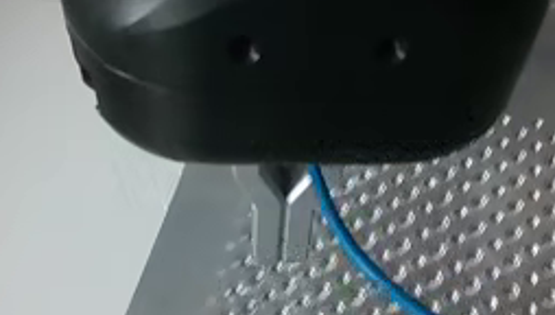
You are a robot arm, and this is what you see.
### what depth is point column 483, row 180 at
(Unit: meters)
0.424 m

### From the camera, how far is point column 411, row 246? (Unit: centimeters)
39.7 cm

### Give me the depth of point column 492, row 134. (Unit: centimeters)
44.7 cm

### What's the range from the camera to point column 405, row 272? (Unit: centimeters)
38.6 cm

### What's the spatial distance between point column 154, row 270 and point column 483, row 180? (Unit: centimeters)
21.2 cm

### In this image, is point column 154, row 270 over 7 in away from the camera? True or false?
true

